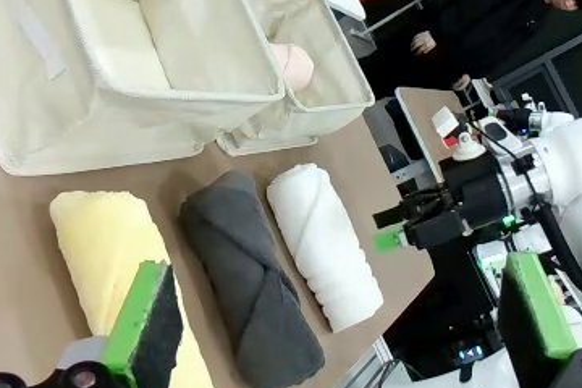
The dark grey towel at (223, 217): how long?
203 millimeters
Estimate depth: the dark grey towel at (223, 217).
534 millimeters
